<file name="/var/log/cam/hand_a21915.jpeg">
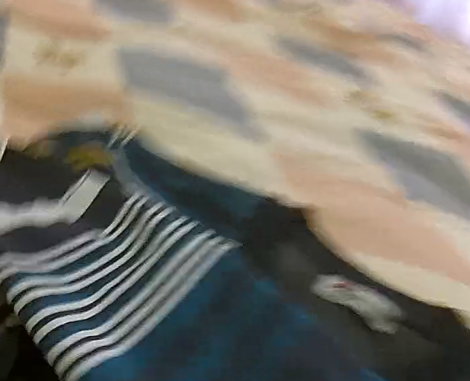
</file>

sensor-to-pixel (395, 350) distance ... 27.5 cm.
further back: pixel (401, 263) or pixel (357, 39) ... Pixel (357, 39).
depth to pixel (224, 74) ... 56.4 cm.
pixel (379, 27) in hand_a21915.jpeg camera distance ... 89.8 cm.
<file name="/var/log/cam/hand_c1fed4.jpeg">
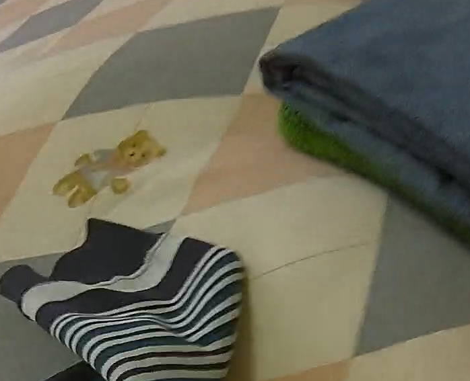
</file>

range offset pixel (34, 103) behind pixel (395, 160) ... 12.0 cm.
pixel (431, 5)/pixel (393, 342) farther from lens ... Pixel (431, 5).
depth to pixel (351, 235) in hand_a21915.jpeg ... 37.2 cm.
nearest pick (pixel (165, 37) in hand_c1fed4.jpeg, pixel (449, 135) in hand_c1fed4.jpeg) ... Pixel (449, 135) in hand_c1fed4.jpeg.
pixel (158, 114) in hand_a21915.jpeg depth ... 44.7 cm.
